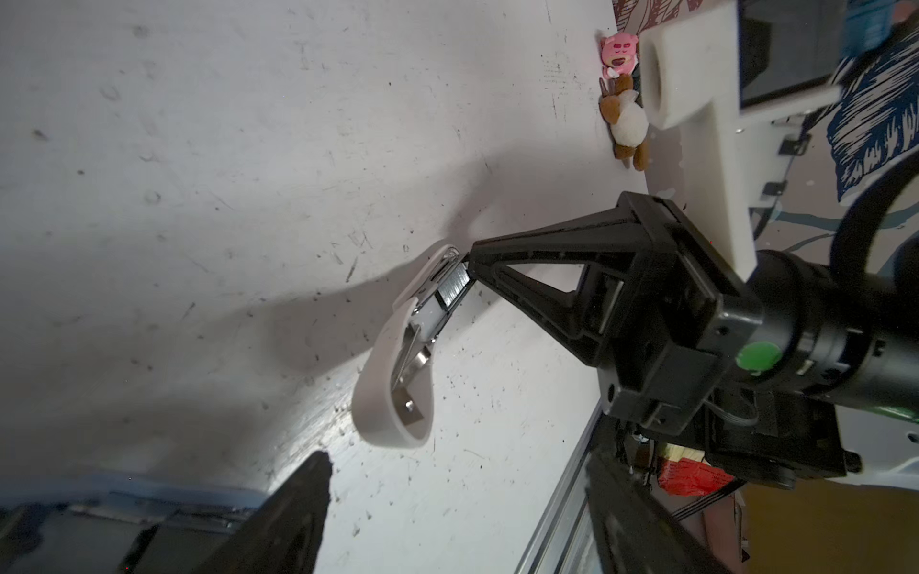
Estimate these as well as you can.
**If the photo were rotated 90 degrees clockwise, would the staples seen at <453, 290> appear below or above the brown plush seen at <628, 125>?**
Above.

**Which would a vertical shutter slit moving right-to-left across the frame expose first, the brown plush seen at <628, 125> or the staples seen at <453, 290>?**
The brown plush.

